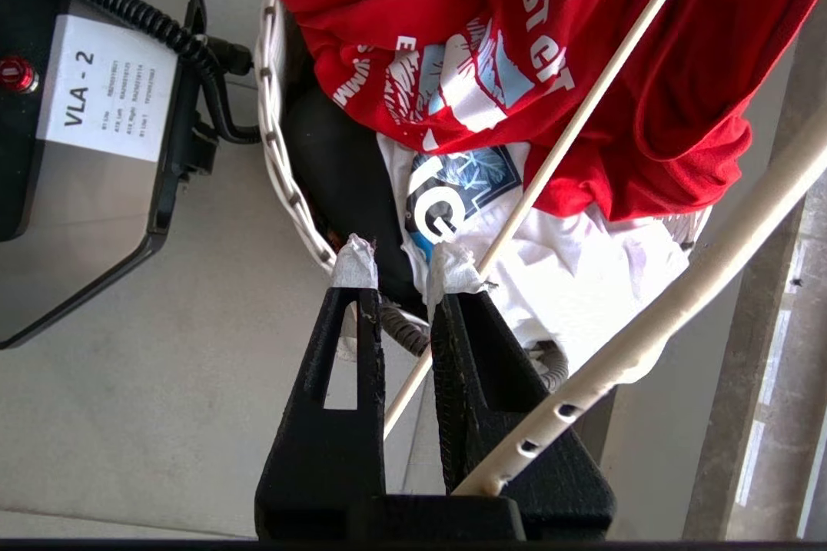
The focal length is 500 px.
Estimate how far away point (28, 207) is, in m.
0.408
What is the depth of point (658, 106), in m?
0.290
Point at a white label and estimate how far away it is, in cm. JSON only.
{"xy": [110, 69], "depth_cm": 40.8}
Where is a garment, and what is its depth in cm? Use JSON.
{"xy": [462, 73], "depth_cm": 30.3}
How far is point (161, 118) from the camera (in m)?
0.415
